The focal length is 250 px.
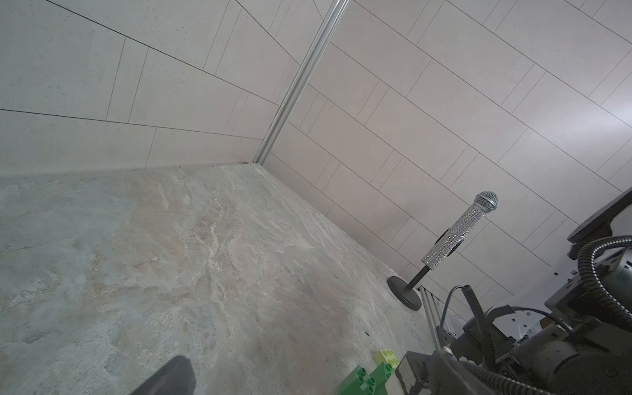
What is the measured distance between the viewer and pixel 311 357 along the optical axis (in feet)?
1.139

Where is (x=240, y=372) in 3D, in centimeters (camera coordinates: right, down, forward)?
(-8.7, 18.8, 27.9)

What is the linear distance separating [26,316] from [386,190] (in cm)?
79.9

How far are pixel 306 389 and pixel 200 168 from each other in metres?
0.486

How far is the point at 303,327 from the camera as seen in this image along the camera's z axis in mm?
386

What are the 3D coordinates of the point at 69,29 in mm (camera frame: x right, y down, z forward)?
(-285, -182, 306)

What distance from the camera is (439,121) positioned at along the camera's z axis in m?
0.768

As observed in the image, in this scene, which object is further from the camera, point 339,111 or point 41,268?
point 339,111

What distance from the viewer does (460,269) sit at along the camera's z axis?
0.826 meters

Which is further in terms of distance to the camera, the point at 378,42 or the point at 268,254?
the point at 378,42

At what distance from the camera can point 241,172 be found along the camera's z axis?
731 mm

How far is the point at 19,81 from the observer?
0.960 ft

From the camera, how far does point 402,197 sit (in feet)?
2.733

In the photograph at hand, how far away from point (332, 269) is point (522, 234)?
61.8cm

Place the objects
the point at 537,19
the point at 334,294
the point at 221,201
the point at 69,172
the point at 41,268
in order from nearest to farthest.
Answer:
1. the point at 41,268
2. the point at 69,172
3. the point at 334,294
4. the point at 221,201
5. the point at 537,19

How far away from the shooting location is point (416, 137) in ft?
2.595

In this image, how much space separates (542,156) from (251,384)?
2.930 feet

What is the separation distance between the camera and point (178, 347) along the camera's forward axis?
10.44 inches

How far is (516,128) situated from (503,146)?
0.169 ft

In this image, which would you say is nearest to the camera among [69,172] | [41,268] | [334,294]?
[41,268]

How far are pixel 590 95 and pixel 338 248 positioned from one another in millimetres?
756

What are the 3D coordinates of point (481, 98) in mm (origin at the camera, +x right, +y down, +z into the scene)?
(466, -260, 732)

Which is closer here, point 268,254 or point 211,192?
point 268,254
